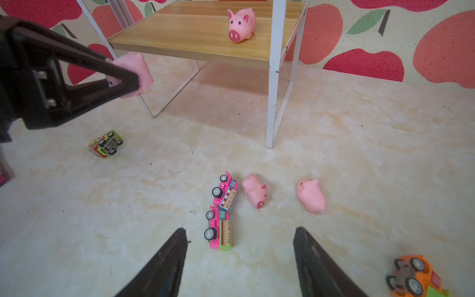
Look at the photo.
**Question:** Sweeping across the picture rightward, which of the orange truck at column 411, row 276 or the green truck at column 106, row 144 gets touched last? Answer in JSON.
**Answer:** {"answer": "the orange truck"}

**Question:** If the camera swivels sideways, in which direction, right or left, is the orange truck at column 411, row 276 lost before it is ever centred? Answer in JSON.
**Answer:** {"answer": "left"}

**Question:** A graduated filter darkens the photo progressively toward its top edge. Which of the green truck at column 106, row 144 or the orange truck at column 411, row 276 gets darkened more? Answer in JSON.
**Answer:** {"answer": "the green truck"}

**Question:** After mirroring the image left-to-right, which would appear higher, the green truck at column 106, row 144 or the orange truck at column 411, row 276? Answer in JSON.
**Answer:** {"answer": "the green truck"}

